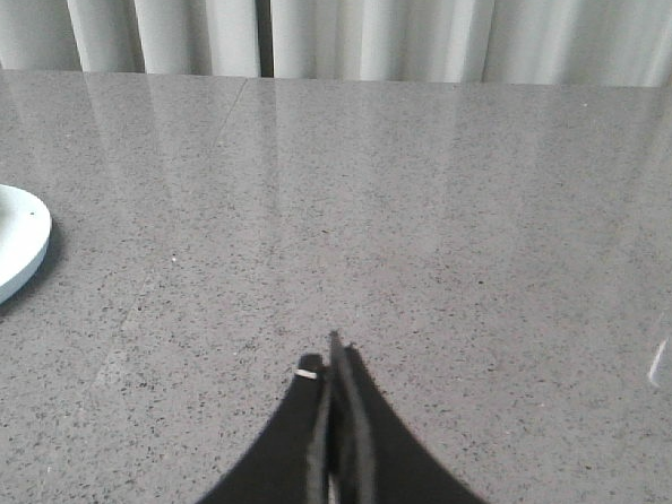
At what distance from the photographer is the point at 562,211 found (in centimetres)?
47.4

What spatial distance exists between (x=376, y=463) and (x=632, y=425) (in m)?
0.281

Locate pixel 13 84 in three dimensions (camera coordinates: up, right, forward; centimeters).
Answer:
(20.9, -40.2, 68.6)

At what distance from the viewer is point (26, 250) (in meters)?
0.398

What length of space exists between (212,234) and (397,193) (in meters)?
0.167

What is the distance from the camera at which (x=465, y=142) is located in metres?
0.579

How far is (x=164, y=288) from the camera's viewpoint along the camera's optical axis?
38.1 cm

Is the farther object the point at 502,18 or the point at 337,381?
the point at 502,18

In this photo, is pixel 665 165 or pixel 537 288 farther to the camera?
pixel 665 165

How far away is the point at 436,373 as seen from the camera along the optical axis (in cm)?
32.7

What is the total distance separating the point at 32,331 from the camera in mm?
345

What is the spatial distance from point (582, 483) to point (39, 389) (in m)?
0.287

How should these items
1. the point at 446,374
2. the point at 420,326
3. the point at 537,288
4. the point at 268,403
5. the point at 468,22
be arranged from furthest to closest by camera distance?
the point at 468,22
the point at 537,288
the point at 420,326
the point at 446,374
the point at 268,403

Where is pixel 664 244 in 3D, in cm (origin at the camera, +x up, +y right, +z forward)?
(0.6, 25.3, 43.9)

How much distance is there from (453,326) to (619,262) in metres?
0.151

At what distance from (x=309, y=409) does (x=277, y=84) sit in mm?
670

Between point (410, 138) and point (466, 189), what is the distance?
0.114 m

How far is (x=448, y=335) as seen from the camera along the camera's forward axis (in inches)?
13.90

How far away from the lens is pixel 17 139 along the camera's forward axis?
0.560 meters

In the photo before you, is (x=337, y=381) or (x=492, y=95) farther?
(x=492, y=95)

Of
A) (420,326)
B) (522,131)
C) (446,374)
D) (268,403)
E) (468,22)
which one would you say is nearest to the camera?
(268,403)

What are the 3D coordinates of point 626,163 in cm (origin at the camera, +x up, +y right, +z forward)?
(8.6, 28.0, 54.9)

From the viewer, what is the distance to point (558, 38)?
699mm
